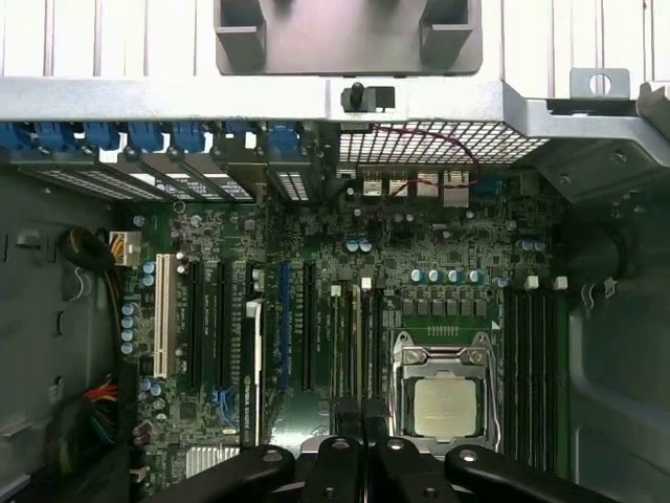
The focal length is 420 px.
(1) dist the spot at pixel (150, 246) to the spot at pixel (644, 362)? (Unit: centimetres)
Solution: 32.0 cm
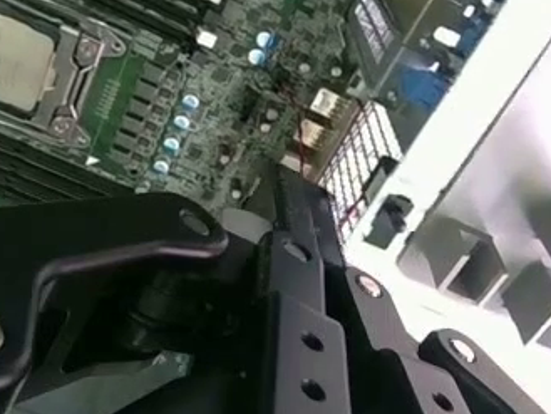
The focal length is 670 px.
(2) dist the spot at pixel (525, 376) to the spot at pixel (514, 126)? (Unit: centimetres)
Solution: 19.5 cm
